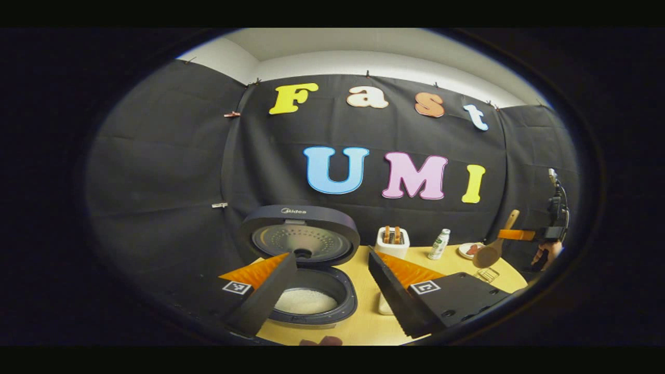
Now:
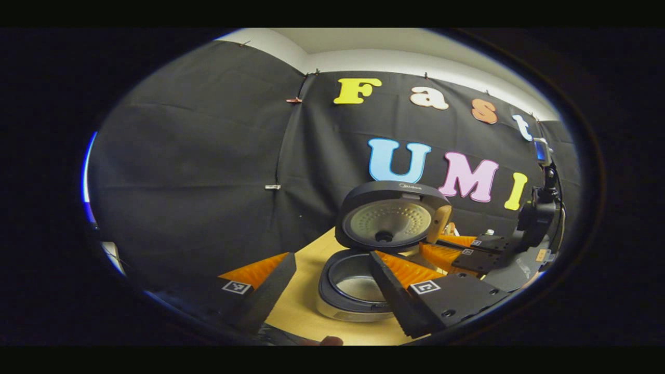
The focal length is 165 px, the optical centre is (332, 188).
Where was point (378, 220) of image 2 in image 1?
[286, 240]
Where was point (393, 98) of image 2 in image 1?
[329, 102]
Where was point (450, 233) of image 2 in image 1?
[396, 239]
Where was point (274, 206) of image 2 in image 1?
[225, 223]
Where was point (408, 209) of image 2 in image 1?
[305, 230]
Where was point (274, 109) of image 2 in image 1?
[213, 126]
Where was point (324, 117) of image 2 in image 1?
[261, 130]
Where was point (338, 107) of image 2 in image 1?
[274, 118]
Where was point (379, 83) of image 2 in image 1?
[315, 87]
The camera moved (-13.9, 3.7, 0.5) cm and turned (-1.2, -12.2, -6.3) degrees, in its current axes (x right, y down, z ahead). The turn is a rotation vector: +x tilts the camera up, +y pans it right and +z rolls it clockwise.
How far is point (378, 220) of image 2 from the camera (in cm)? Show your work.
Same point in image 1: (286, 240)
Lens distortion: too large to triangulate
Depth by eye ≈ 34.8 cm
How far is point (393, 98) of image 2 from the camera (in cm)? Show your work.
Same point in image 1: (329, 102)
Lens distortion: too large to triangulate
Depth by eye ≈ 75.8 cm
